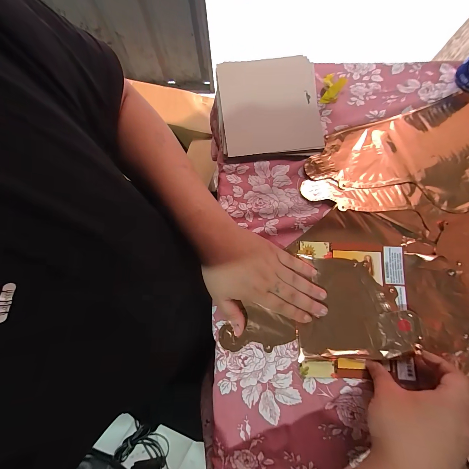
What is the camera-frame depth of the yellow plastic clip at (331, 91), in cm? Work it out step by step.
Edges: (331, 73), (331, 103)
Actual size parallel to the image plane ~ 5.3 cm
Apparent size = 103 - 73 = 30 px
Focal length ~ 230 px
Depth = focal length * actual size / apparent size = 230 * 5.3 / 30 = 40.6 cm
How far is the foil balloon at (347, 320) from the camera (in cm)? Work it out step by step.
Edges: (220, 327), (420, 339)
Actual size parallel to the image plane ~ 29.3 cm
Apparent size = sqrt((420 - 220)**2 + (339 - 327)**2) = 200 px
Depth = focal length * actual size / apparent size = 230 * 29.3 / 200 = 33.7 cm
